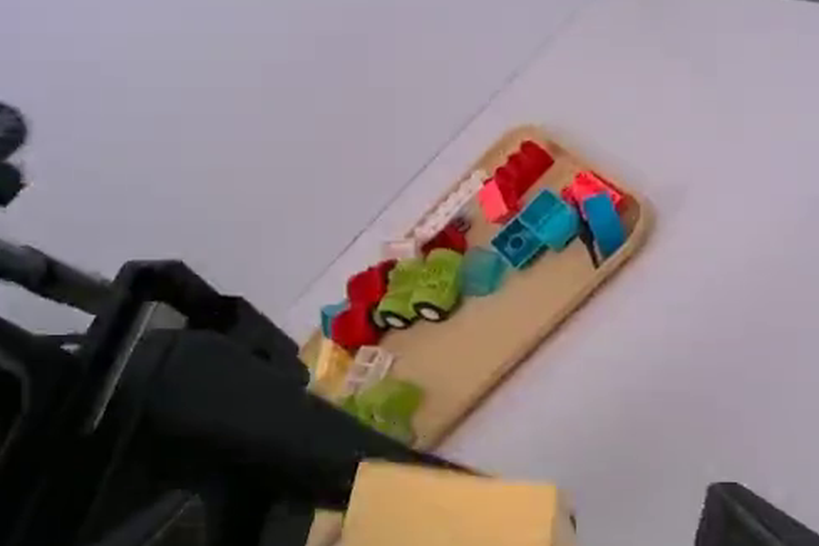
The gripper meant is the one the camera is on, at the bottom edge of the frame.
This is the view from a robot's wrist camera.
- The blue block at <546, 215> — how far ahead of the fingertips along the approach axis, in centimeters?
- 40.8 centimeters
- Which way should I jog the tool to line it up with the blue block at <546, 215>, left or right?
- Right
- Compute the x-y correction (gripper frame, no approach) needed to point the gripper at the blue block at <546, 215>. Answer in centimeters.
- Right: 7.1 centimeters, down: 10.2 centimeters
